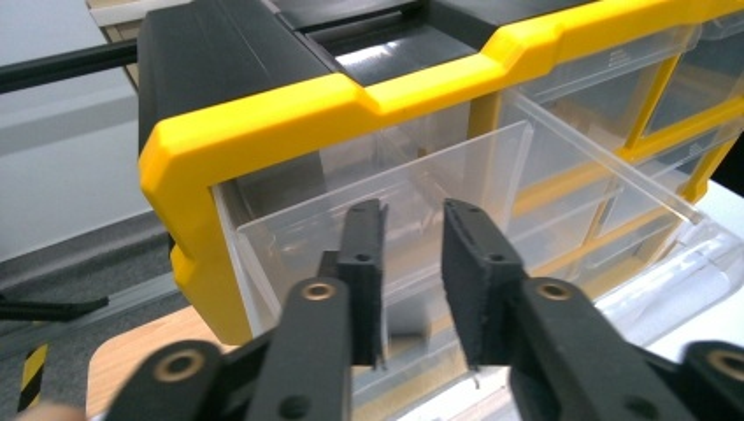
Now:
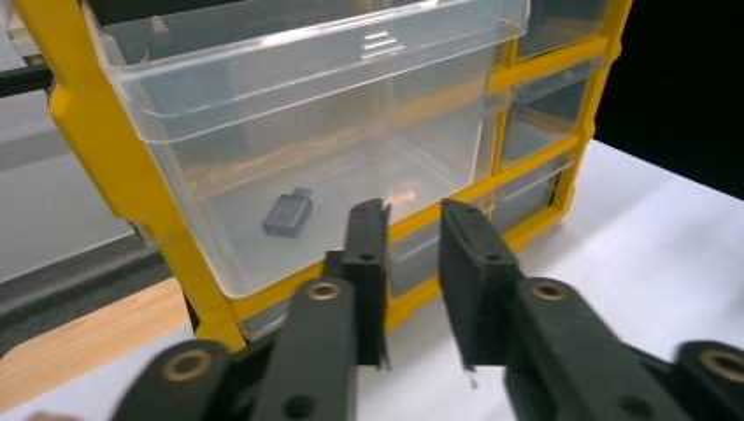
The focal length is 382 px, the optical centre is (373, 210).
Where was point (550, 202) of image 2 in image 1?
[634, 253]
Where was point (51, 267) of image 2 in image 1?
[122, 223]
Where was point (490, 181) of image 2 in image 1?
[579, 251]
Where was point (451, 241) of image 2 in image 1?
on the gripper
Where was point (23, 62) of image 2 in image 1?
[100, 34]
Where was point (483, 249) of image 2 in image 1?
on the gripper
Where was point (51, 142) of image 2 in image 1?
[123, 109]
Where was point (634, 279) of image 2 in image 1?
hidden
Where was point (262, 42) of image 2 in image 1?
[450, 408]
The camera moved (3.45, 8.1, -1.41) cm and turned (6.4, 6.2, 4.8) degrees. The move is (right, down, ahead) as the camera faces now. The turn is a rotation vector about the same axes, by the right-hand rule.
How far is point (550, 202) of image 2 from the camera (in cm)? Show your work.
Match in image 1: (634, 253)
Lens distortion: small
Corrected for the turn = (634, 253) rotated by (-6.4, -6.2, -4.8) degrees = (585, 273)
Disparity in y = 273 - 202 = 71 px
Pixels from centre = 273 - 210 = 63 px
Depth = (focal length × move down - pixels from centre × move ahead) / disparity = (382 × 8.1 - 63 × (-1.41)) / 71 = (3094.2 - (-88.83)) / 71 = 3183.03 / 71 = 44.8 cm
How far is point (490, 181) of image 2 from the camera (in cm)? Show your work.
Match in image 1: (579, 251)
Lens distortion: small
Corrected for the turn = (579, 251) rotated by (-6.4, -6.2, -4.8) degrees = (535, 276)
Disparity in y = 276 - 181 = 95 px
Pixels from centre = 276 - 210 = 66 px
Depth = (focal length × move down - pixels from centre × move ahead) / disparity = (382 × 8.1 - 66 × (-1.41)) / 95 = (3094.2 - (-93.06)) / 95 = 3187.26 / 95 = 33.6 cm
